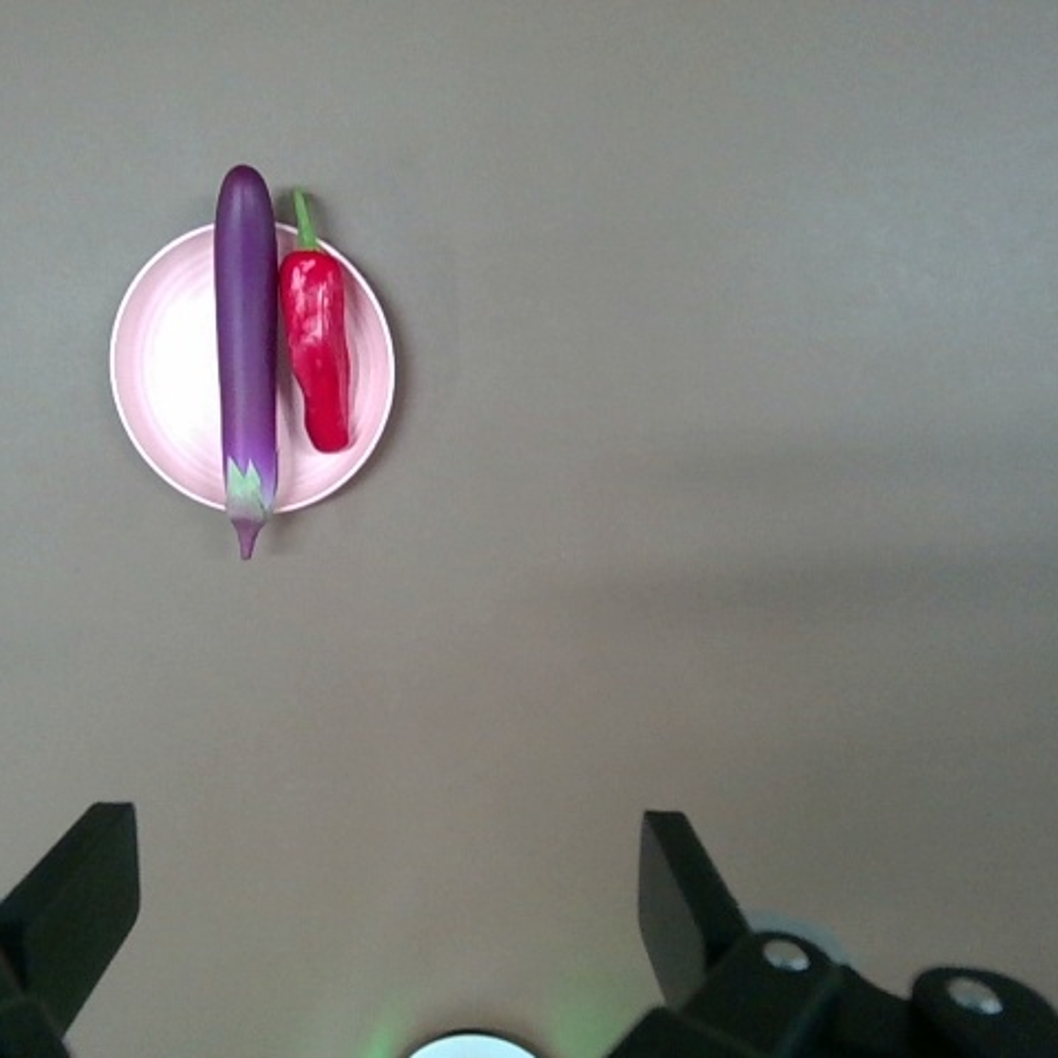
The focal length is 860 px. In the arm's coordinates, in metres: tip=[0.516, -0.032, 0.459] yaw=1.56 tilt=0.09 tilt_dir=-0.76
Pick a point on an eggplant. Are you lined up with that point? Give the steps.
Eggplant: at (243, 329)
Where the gripper would land: (469, 525)
Error right in the picture ≈ -0.139 m
Error up in the picture ≈ 0.137 m
Picture right, in the arm's axes = (cos(yaw), sin(yaw)) = (cos(1.56), sin(1.56)) = (0.011, 1.000)
Picture up, in the arm's axes = (-sin(yaw), cos(yaw)) = (-1.000, 0.011)
Move = error right · picture right + error up · picture up = -0.139 · (0.011, 1.000) + 0.137 · (-1.000, 0.011) = (-0.139, -0.137) m
New position = tip + move = (0.516, -0.032) + (-0.139, -0.137) = (0.377, -0.169) m
Length of the move = √((-0.139)² + (-0.137)²) = 0.195 m
Lined up (within 0.02 m)? 0.195 ≥ 0.02, so no
